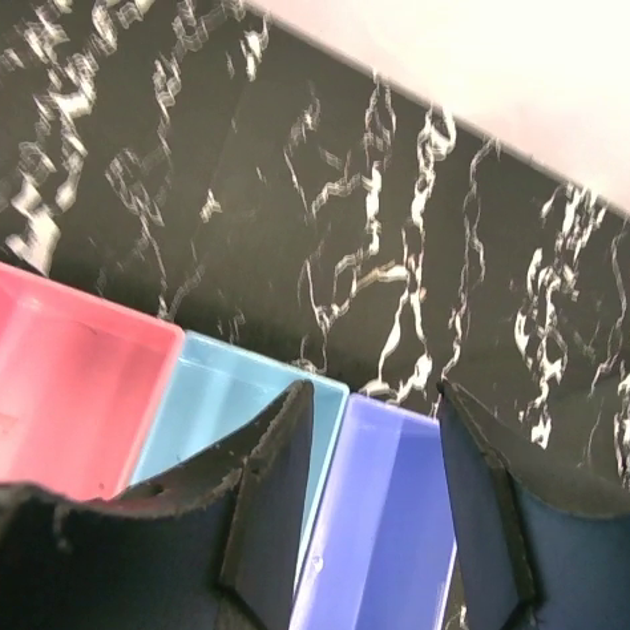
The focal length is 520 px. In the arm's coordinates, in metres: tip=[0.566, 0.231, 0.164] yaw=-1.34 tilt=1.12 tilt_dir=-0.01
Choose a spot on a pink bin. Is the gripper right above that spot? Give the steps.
Pink bin: at (59, 375)
Spot straight below the gripper: (253, 410)
Offset right in the image: about -0.092 m
Offset up in the image: about 0.014 m
Image right, in the arm's axes = (cos(yaw), sin(yaw)) = (cos(-1.34), sin(-1.34)) = (0.229, -0.973)
Image up, in the arm's axes = (-sin(yaw), cos(yaw)) = (0.973, 0.229)
Move = offset right * image right + offset up * image up = -0.092 * (0.229, -0.973) + 0.014 * (0.973, 0.229) = (-0.007, 0.093) m
New position = tip + move = (0.566, 0.231) + (-0.007, 0.093) = (0.559, 0.324) m
Distance to move = sqrt((-0.007)^2 + 0.093^2) = 0.093 m
Lined up (within 0.02 m)? 0.093 >= 0.02, so no
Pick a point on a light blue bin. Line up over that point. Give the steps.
Light blue bin: at (223, 384)
Spot straight below the gripper: (253, 410)
Offset right in the image: about -0.017 m
Offset up in the image: about 0.012 m
Image right, in the arm's axes = (cos(yaw), sin(yaw)) = (cos(-1.34), sin(-1.34)) = (0.229, -0.973)
Image up, in the arm's axes = (-sin(yaw), cos(yaw)) = (0.973, 0.229)
Move = offset right * image right + offset up * image up = -0.017 * (0.229, -0.973) + 0.012 * (0.973, 0.229) = (0.008, 0.019) m
New position = tip + move = (0.566, 0.231) + (0.008, 0.019) = (0.574, 0.250) m
Distance to move = sqrt(0.008^2 + 0.019^2) = 0.021 m
Lined up already (within 0.02 m)? 0.021 >= 0.02, so no
